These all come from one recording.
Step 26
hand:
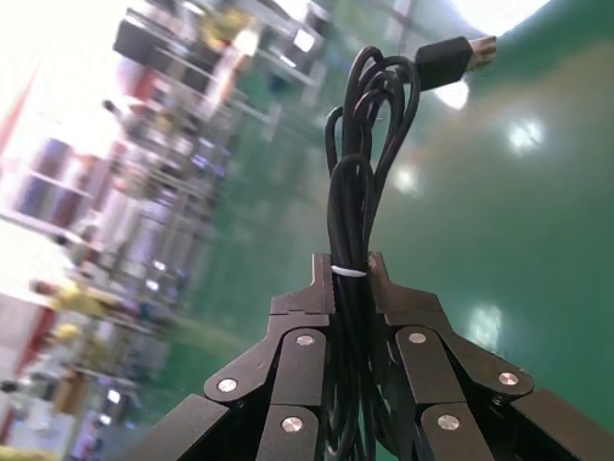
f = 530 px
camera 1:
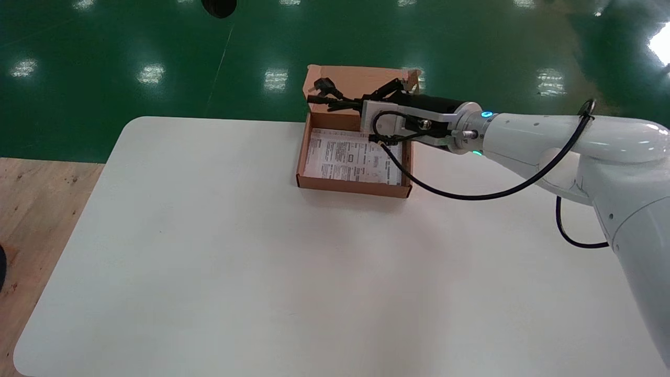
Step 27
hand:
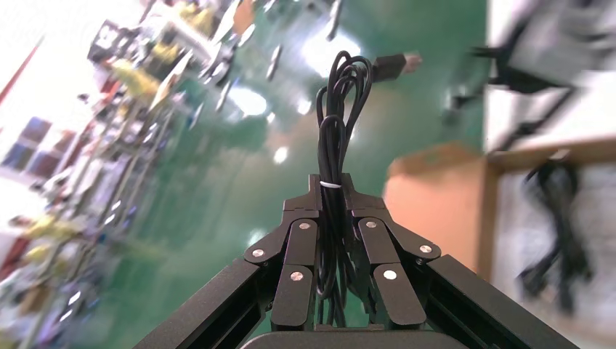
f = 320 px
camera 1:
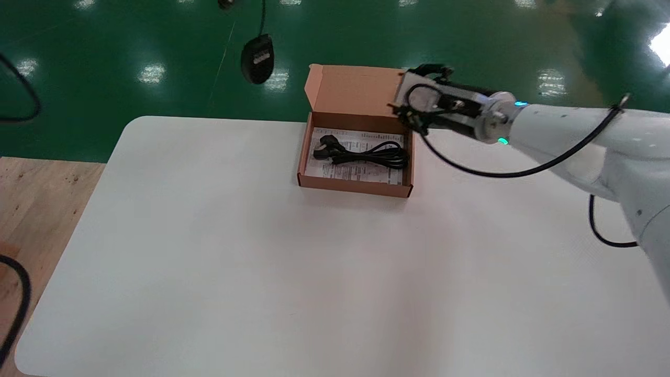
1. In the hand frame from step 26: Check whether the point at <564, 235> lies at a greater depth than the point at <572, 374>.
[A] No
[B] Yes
[B]
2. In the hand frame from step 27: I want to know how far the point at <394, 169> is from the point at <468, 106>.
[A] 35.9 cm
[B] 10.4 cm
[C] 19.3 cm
[C]
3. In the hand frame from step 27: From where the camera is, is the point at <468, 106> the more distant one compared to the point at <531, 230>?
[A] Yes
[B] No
[A]
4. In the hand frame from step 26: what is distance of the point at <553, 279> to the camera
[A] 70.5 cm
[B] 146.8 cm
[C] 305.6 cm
[A]
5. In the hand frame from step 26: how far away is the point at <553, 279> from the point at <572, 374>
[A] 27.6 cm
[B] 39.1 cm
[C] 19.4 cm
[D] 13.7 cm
[D]
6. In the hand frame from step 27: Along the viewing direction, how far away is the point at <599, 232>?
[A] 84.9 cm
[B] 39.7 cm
[B]
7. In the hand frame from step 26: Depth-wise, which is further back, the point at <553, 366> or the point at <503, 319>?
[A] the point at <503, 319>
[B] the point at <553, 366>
[A]
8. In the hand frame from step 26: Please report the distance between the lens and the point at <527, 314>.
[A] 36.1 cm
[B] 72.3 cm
[B]
